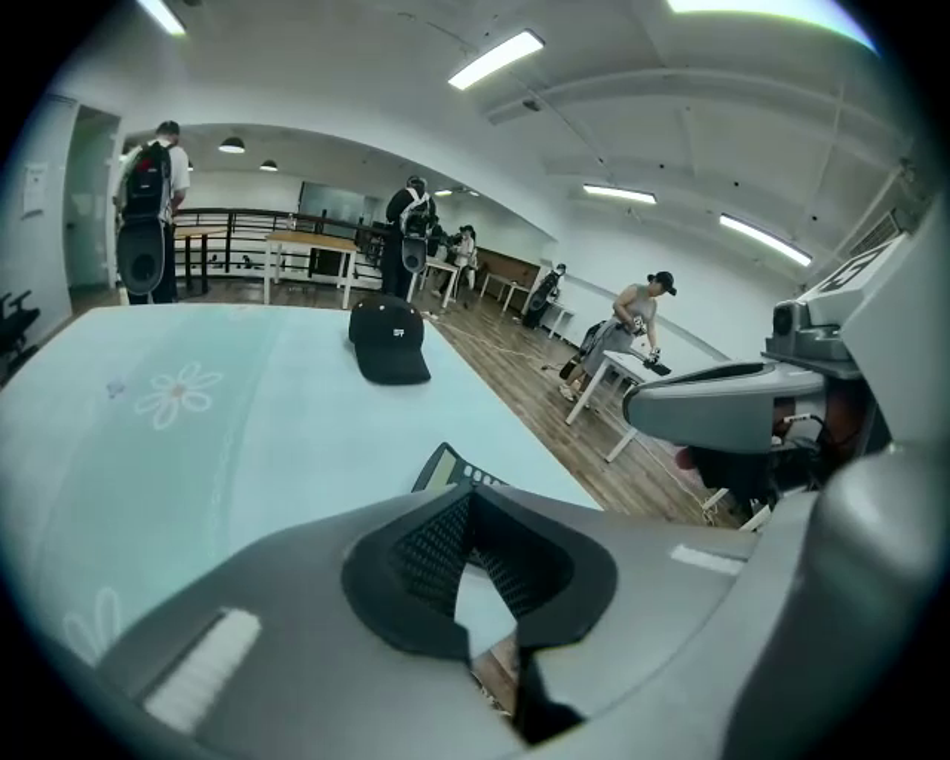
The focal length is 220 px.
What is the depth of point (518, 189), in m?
3.44
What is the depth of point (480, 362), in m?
2.51
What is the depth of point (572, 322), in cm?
483.2
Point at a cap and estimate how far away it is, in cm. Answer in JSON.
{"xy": [388, 340], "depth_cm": 45.5}
